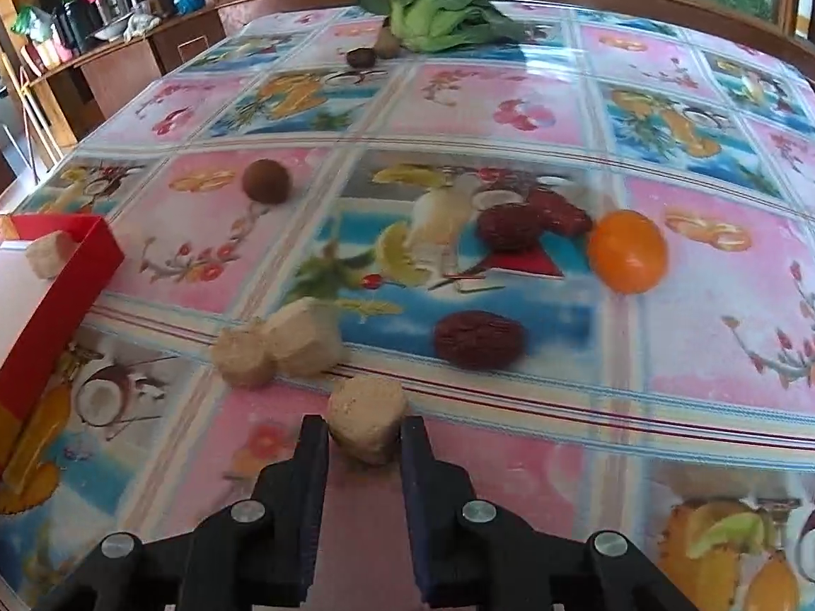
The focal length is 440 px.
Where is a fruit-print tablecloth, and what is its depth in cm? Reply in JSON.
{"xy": [721, 347], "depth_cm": 12.5}
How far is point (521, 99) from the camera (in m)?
0.26
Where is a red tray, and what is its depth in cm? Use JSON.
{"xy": [13, 395], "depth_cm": 14.7}
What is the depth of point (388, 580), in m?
0.10
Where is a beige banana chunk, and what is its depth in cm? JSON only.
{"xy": [368, 416], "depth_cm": 11.8}
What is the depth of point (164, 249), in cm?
21.6
